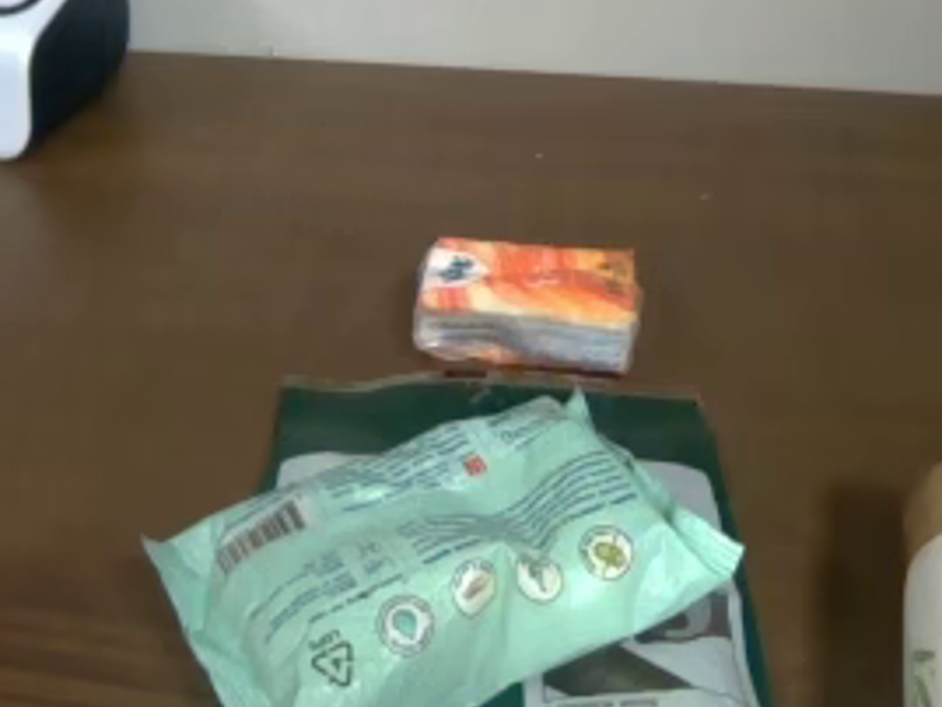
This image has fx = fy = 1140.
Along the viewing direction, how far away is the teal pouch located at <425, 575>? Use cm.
25.8 cm.

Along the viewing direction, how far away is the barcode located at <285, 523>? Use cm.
27.9 cm.

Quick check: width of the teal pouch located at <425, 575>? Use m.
0.065 m.

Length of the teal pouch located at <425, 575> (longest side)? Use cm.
11.6 cm.

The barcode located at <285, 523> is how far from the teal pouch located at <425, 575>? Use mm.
41 mm.

